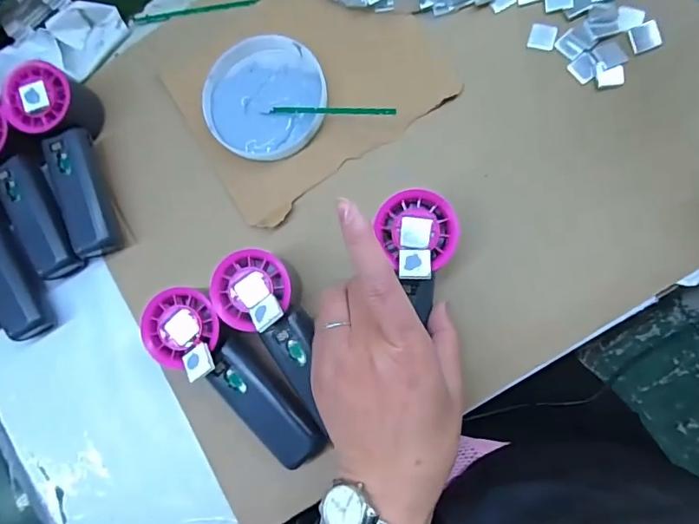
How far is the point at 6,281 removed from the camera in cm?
39.5

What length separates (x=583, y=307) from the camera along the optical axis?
364mm

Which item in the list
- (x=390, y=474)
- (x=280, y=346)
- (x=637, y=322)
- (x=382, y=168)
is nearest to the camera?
(x=390, y=474)

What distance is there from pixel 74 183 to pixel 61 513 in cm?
26.9

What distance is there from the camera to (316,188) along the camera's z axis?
0.39 meters

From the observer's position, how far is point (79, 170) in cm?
39.5

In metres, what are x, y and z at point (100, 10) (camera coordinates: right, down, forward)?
(-0.228, -0.229, 0.445)

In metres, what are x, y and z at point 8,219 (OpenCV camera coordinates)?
(-0.282, -0.035, 0.402)

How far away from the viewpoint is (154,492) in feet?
1.27

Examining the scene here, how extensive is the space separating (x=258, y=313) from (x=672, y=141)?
0.35 m

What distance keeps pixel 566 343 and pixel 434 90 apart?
0.22m

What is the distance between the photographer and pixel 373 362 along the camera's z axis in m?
0.27

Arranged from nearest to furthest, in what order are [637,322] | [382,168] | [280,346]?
[280,346]
[382,168]
[637,322]

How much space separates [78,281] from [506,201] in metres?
0.36

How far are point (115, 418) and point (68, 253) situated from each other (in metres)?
0.14

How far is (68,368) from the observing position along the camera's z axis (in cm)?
41.6

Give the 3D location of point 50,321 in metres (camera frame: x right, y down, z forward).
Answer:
(-0.250, 0.050, 0.408)

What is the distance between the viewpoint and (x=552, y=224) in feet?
1.23

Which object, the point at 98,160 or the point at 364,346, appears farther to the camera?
the point at 98,160

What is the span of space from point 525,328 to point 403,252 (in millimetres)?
124

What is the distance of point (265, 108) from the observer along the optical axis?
0.41 meters

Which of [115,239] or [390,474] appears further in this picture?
[115,239]

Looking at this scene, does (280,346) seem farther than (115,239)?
No
